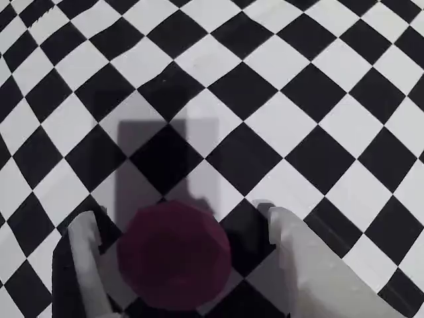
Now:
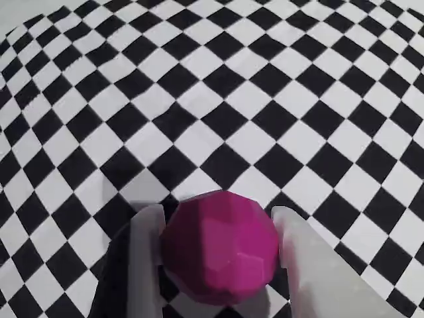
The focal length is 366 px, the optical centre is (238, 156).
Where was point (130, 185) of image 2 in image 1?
[105, 184]
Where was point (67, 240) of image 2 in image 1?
[26, 260]
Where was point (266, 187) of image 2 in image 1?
[304, 192]
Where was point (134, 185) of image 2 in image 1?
[111, 183]
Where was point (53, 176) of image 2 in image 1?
[8, 169]
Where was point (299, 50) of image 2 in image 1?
[341, 2]
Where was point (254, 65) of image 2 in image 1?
[284, 15]
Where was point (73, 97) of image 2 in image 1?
[38, 59]
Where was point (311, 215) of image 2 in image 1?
[364, 233]
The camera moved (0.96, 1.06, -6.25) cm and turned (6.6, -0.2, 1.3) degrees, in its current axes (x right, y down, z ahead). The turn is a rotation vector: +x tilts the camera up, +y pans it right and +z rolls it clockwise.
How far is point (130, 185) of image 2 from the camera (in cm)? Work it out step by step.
Match in image 1: (105, 184)
Lens distortion: too large to triangulate
Estimated depth ≈ 18.7 cm
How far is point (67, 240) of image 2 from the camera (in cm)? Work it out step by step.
Match in image 1: (26, 260)
Lens distortion: too large to triangulate
Estimated depth ≈ 17.2 cm
